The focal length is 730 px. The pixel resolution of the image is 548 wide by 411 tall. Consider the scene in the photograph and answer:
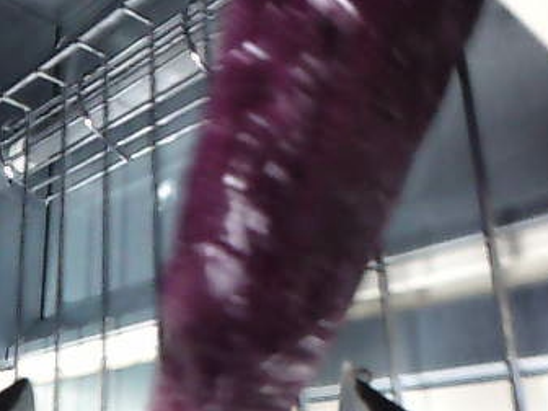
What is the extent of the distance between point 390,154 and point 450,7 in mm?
27

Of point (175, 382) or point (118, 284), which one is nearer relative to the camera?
point (175, 382)

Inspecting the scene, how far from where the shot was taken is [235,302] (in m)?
0.14

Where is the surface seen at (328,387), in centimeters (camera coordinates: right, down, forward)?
(1.8, 5.9, 23.9)

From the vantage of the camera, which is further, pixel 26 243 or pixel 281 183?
pixel 26 243

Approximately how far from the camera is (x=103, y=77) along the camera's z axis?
32.1cm

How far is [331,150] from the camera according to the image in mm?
134

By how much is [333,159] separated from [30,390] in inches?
2.58

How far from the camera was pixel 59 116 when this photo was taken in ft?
1.10

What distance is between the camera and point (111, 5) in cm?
31.5

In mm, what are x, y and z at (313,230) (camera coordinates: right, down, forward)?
(7, 5, 136)

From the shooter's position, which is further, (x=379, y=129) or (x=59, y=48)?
(x=59, y=48)

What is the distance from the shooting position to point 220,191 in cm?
13.5

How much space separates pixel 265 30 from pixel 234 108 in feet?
0.05

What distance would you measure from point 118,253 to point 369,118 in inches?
7.60

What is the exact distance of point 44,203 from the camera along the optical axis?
0.34 meters

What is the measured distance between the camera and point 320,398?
9.50 inches

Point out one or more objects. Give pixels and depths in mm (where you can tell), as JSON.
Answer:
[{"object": "wire rack", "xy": [67, 224]}, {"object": "eggplant", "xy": [305, 175], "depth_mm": 133}]
